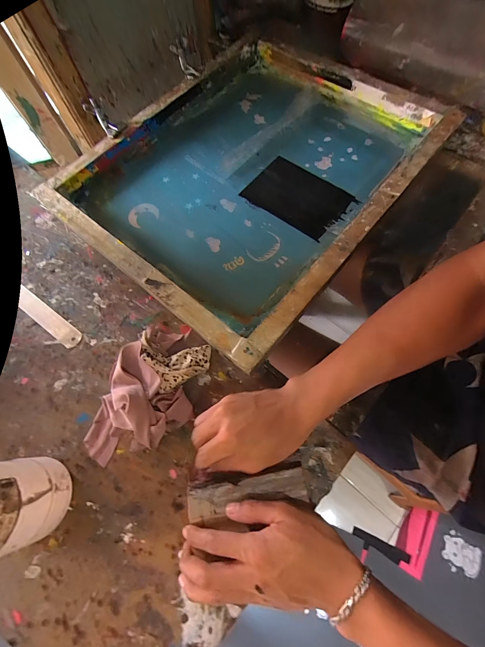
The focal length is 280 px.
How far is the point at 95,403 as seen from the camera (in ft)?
1.162

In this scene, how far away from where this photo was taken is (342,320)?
1021 mm

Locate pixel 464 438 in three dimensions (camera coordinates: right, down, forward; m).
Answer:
(0.278, 0.144, 0.351)

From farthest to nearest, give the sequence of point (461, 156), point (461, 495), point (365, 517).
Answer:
1. point (365, 517)
2. point (461, 156)
3. point (461, 495)

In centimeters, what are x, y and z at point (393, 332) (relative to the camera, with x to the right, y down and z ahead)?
(14.4, 0.8, 26.8)

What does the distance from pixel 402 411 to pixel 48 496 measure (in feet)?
1.433

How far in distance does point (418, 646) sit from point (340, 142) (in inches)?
24.76

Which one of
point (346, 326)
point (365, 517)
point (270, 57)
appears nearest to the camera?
point (270, 57)

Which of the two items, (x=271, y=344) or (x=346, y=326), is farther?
(x=346, y=326)

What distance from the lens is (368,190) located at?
1.494 ft

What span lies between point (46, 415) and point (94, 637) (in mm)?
229

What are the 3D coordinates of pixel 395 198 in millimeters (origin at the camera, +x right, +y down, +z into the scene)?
(219, -180, 401)

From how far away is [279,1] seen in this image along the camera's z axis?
54.6 cm

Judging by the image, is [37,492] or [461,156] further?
[461,156]

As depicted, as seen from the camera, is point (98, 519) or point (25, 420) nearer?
point (98, 519)

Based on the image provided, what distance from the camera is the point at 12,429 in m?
0.345

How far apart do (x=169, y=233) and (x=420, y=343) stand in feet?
1.236

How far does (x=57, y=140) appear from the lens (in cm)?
61.6

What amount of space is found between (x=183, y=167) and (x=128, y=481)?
19.26 inches

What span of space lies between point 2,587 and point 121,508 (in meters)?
0.132

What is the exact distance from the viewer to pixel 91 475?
0.325 metres

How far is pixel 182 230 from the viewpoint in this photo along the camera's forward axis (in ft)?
1.463

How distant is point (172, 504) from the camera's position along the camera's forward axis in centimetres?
31.3
